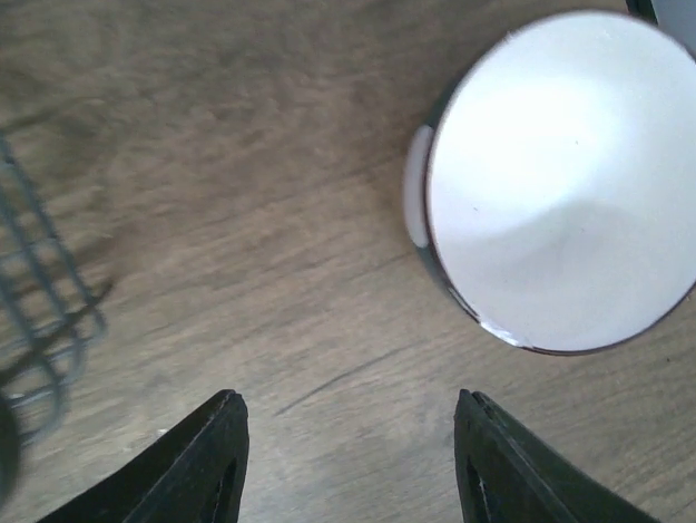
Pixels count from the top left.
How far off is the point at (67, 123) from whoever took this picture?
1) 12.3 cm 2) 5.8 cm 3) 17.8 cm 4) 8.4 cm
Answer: 3)
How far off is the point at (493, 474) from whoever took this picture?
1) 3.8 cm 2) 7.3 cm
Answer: 2)
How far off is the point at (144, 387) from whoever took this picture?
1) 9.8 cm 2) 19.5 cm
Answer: 2)
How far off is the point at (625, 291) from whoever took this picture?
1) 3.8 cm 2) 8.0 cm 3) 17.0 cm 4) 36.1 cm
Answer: 3)
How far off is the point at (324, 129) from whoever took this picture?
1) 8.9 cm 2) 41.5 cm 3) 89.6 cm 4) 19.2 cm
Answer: 4)
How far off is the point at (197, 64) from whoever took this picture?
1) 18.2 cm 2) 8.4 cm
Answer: 1)
